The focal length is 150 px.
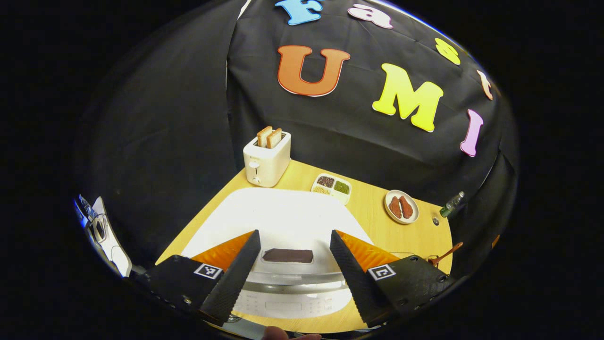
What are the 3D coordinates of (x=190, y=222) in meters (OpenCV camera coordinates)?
(-0.345, 0.180, 0.350)

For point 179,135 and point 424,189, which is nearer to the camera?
point 179,135

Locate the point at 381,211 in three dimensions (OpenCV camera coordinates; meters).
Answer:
(0.294, 0.169, 0.480)

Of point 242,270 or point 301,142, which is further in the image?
point 301,142

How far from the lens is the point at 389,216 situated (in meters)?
0.463

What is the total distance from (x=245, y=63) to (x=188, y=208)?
894 mm

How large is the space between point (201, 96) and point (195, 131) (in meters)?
0.181

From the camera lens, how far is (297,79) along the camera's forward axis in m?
0.531

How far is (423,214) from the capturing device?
0.477 metres

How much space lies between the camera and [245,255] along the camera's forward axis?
100 millimetres

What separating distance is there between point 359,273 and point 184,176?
0.782m

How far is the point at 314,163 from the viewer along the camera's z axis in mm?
740

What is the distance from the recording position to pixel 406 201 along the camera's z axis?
1.664 ft

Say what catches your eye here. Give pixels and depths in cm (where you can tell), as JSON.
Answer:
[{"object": "rice cooker", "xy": [288, 222]}, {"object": "wooden spoon", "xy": [446, 255]}, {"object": "divided tray", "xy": [331, 187], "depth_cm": 54.3}, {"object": "button", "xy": [288, 255]}]

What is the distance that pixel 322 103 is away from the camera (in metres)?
0.576

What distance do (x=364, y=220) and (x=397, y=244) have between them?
0.529ft

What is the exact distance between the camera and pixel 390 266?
6.5 centimetres

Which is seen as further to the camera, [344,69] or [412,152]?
[412,152]
